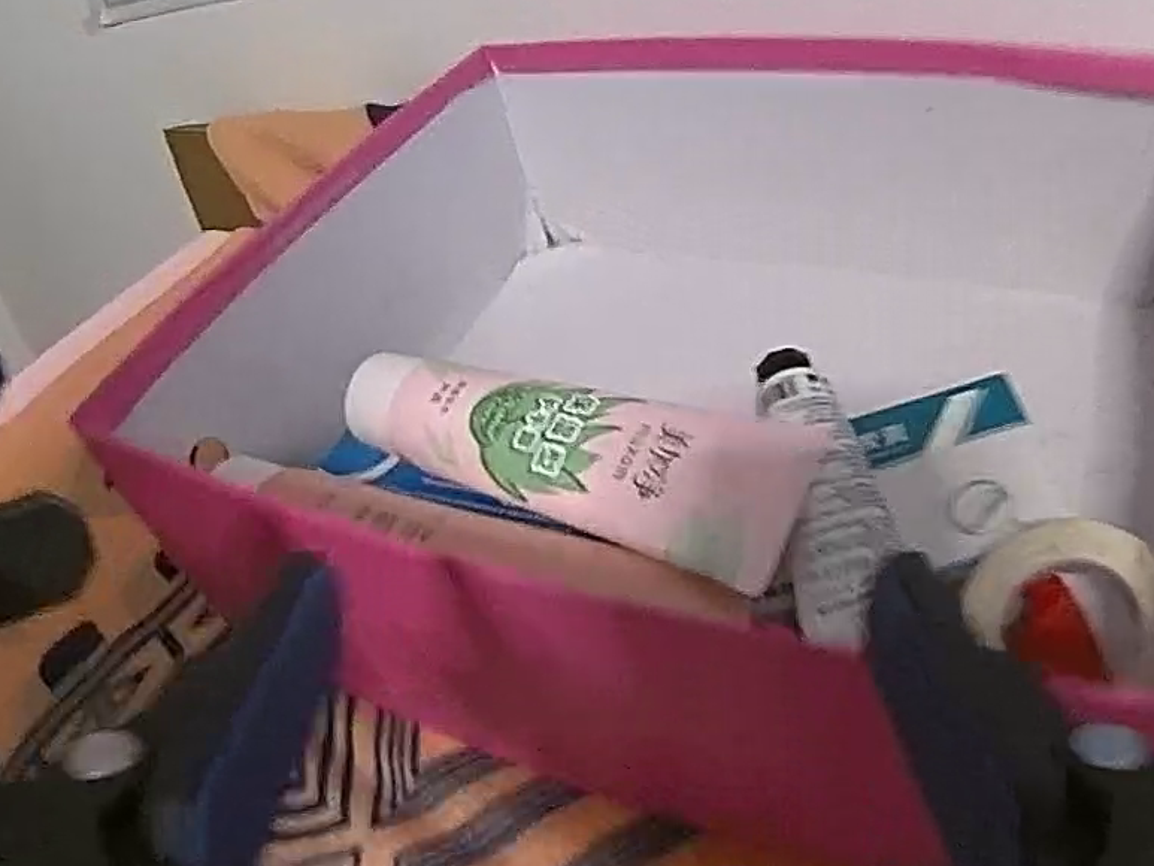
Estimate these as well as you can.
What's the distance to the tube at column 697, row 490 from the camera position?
23.6 cm.
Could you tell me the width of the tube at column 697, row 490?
About 3.8 cm, judging by the image.
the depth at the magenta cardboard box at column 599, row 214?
41.3 cm from the camera.
